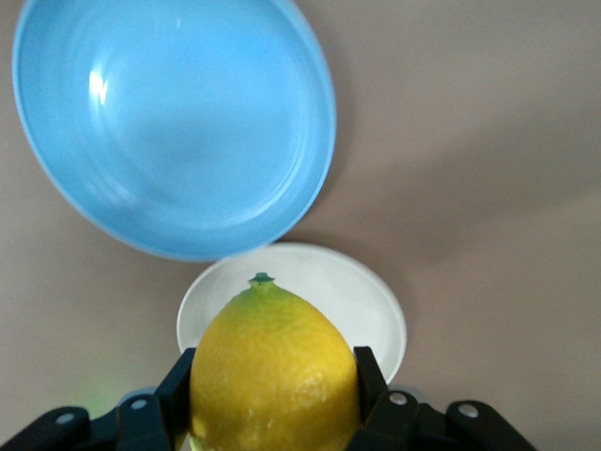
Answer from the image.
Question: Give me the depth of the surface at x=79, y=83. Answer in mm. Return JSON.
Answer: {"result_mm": 245}

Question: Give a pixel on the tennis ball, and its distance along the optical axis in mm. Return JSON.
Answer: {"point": null, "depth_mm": null}

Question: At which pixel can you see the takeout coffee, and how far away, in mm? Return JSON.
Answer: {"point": null, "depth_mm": null}

